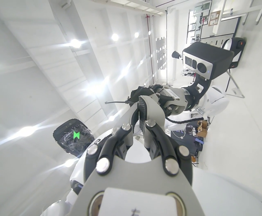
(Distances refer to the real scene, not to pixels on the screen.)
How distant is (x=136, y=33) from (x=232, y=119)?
678.4 cm

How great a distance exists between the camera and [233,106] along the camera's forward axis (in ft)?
7.05

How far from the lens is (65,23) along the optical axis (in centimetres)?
387.5

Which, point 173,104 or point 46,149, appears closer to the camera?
point 173,104

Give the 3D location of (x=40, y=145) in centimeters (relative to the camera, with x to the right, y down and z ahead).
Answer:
(-398.2, 181.4, 369.5)

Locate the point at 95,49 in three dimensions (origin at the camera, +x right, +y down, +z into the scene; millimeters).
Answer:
(-2155, -2539, 4521)

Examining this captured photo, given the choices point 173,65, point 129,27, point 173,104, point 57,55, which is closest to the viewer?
point 173,104

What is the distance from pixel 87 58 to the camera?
4459mm

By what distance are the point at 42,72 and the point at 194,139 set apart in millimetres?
7184

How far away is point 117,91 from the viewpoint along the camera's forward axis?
19.973 feet

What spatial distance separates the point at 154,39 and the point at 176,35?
1.72 metres

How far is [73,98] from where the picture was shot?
14.458 ft

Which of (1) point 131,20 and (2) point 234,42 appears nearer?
(2) point 234,42

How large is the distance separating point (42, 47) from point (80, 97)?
7.394ft

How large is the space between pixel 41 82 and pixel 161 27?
800.2cm

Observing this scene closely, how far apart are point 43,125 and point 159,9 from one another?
9.19m

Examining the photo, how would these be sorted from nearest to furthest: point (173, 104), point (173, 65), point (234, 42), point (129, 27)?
point (173, 104) < point (234, 42) < point (129, 27) < point (173, 65)

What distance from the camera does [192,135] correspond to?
4.44 m

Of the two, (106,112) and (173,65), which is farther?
(173,65)

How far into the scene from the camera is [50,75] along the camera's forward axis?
366.9 centimetres

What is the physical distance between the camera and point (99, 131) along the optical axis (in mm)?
6348

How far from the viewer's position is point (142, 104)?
112 millimetres

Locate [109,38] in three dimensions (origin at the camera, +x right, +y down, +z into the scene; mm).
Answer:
(-1575, -3406, 4939)
